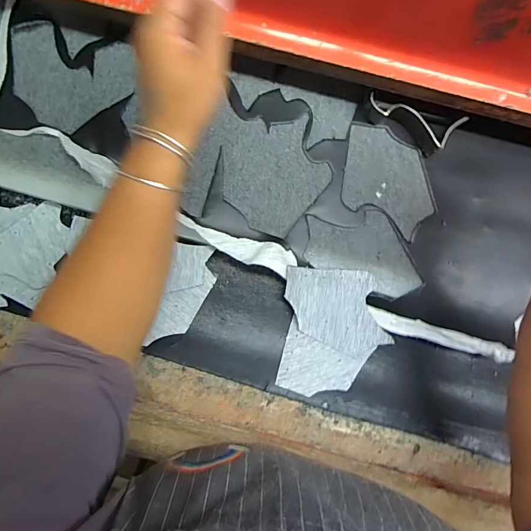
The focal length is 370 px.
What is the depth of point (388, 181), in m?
0.441
